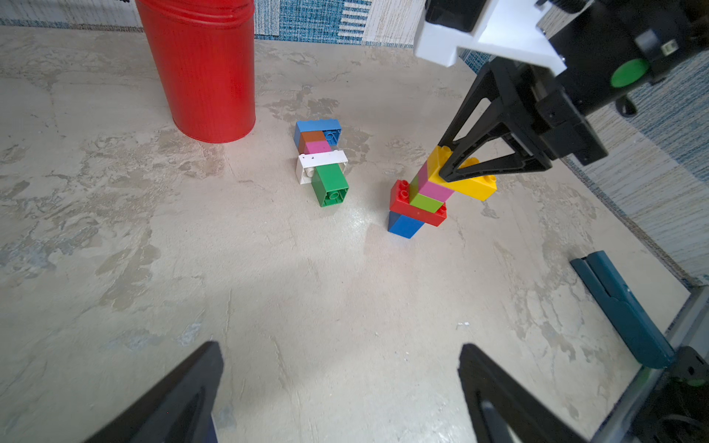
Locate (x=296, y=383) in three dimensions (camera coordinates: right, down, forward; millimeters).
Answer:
(-41, 139, 218)

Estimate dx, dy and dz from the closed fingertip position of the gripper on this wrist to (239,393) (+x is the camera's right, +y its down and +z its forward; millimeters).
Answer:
(-85, 88, 109)

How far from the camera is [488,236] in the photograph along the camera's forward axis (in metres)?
0.375

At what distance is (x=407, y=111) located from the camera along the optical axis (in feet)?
1.603

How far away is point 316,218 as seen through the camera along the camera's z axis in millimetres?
307

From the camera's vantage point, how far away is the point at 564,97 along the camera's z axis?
0.155 meters

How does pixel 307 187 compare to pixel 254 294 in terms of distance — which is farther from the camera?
pixel 307 187

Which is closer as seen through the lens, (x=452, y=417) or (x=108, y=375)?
(x=108, y=375)

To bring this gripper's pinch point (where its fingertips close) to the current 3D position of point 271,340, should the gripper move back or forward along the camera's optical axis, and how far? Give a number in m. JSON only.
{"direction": "forward", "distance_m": 0.135}

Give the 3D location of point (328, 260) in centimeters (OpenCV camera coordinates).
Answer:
(-1.6, 4.9, 28.4)

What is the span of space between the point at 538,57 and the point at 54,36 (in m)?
0.594

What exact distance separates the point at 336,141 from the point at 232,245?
0.672 ft

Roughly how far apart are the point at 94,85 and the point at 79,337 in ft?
1.018

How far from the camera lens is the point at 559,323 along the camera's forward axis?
32.8 centimetres

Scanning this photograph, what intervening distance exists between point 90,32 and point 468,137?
559 mm

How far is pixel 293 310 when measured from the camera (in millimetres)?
247

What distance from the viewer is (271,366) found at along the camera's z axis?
22.0 cm

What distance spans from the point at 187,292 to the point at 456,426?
0.913 ft

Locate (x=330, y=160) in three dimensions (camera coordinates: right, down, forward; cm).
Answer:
(-1.6, -6.5, 31.7)

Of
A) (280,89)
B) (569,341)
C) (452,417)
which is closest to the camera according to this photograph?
(452,417)

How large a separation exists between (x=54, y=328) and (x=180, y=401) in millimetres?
222

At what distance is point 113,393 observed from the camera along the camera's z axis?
185 millimetres

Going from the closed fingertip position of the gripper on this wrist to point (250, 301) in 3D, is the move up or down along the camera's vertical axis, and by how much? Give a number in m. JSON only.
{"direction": "down", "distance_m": 0.029}

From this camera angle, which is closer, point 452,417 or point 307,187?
point 452,417

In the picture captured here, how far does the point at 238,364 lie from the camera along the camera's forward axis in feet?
0.702

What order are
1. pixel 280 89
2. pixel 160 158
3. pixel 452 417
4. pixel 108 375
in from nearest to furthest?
1. pixel 108 375
2. pixel 452 417
3. pixel 160 158
4. pixel 280 89

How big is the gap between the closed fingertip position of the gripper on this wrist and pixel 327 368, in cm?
15.9
